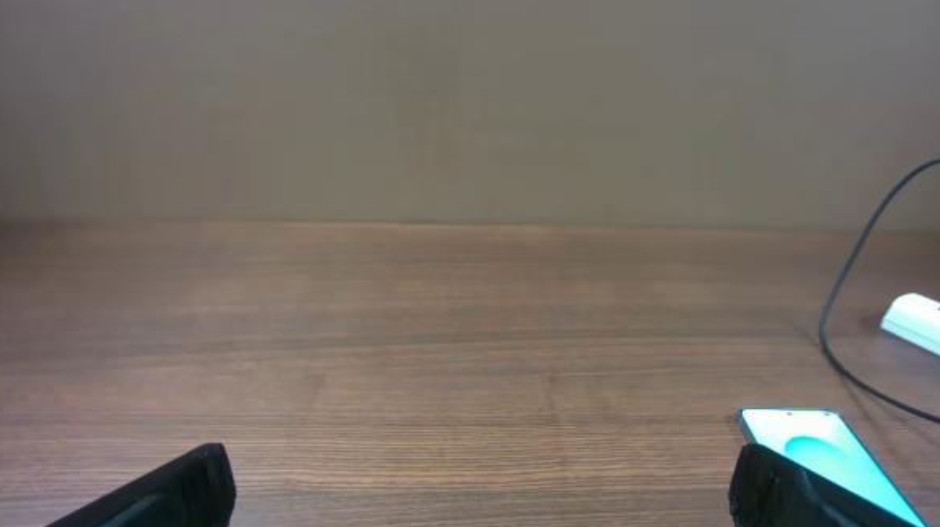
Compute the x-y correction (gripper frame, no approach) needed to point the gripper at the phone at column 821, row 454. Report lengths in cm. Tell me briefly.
You'd move 20.9 centimetres to the right and 16.3 centimetres down.
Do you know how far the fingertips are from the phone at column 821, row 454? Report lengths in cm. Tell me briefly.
31.6 centimetres away.
